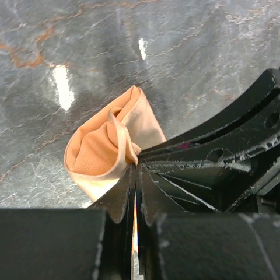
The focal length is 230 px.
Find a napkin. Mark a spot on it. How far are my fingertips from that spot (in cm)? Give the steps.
Where the fingertips would meet: at (136, 169), depth: about 14.9 cm
Napkin: at (101, 149), depth: about 14.6 cm
Forward = object depth - fingertip depth = 14.6 - 14.9 = -0.3 cm
Right of the fingertips: about -2.2 cm
Down from the fingertips: about -1.3 cm
Distance = sqrt(forward^2 + right^2 + down^2) = sqrt((-0.3)^2 + (-2.2)^2 + (-1.3)^2) = 2.6 cm
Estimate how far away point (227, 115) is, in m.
0.14
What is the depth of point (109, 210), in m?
0.08
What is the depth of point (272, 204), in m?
0.13
